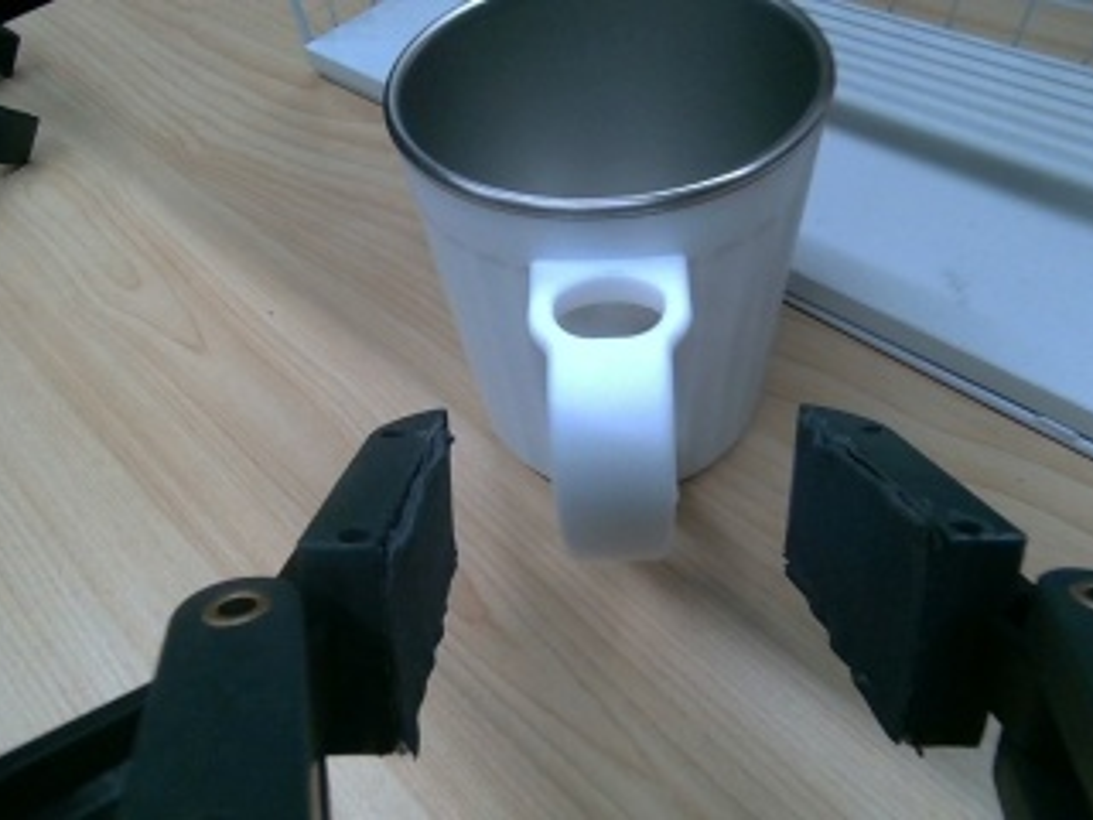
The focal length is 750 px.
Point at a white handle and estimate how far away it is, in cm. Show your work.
Position in the image: (606, 305)
Edge pixels: (609, 261), (609, 555)
Apparent size = 555 − 261 = 294 px
Actual size ≈ 5.0 cm
Depth = focal length × actual size ÷ apparent size = 750 × 5.0 ÷ 294 = 12.8 cm
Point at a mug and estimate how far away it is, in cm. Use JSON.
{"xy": [572, 264], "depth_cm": 12.7}
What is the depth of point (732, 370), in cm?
16.6
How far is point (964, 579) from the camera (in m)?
0.071
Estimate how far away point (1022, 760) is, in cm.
6.8
